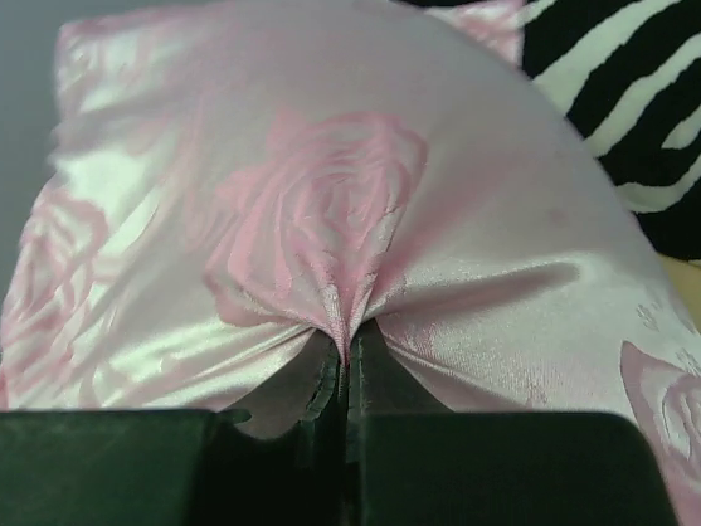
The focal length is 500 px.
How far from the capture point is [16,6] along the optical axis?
67.7 cm

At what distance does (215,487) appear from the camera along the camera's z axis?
3.5 centimetres

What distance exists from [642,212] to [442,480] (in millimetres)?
515

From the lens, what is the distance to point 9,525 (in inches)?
1.22

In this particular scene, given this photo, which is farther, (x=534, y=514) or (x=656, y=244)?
(x=656, y=244)

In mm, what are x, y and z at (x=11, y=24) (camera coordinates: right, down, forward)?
(-458, -323, 678)

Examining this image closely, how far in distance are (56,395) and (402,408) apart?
0.649 ft

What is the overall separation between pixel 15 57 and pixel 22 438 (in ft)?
2.756

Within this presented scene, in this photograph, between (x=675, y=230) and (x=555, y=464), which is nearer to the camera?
(x=555, y=464)

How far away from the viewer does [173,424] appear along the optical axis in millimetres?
34

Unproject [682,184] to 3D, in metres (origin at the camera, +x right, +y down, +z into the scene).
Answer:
(0.292, -0.069, 0.422)

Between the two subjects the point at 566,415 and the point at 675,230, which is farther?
the point at 675,230

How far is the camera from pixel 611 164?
1.476 feet

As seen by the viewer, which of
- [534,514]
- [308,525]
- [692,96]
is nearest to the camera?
[534,514]

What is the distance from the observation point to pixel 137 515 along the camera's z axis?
0.101ft

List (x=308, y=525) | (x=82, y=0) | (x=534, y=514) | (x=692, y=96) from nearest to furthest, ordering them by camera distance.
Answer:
(x=534, y=514)
(x=308, y=525)
(x=692, y=96)
(x=82, y=0)

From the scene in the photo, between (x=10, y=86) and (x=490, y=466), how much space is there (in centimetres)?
85.5

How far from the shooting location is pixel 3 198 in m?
0.715

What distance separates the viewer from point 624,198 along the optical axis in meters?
0.468

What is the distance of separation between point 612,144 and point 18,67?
29.89 inches

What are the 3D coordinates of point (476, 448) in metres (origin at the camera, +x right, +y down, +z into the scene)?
(0.008, 0.012, 0.032)

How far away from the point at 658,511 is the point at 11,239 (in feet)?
2.869

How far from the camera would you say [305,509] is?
0.061 metres
